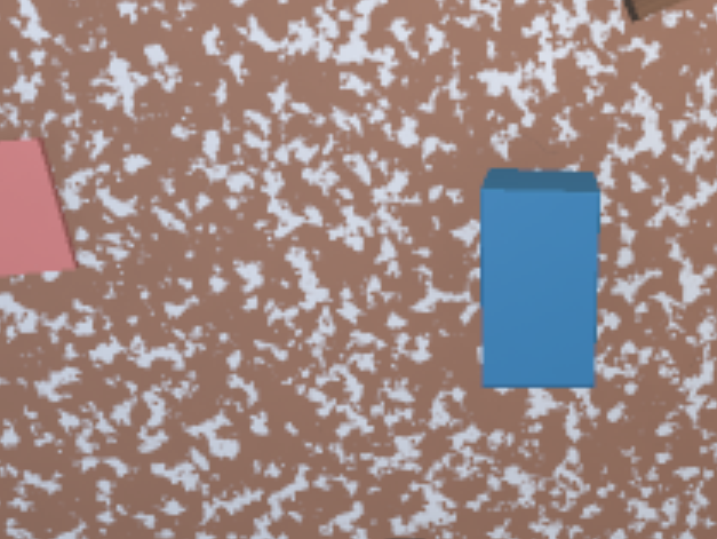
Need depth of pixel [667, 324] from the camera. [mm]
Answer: 408 millimetres.
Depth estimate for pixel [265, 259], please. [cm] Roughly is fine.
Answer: 44 centimetres.
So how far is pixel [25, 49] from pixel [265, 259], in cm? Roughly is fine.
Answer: 13 centimetres.
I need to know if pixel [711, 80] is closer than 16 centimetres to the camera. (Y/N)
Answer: N.
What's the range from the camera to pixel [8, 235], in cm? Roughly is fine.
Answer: 46 centimetres.
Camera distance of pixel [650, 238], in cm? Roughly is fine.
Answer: 40 centimetres.
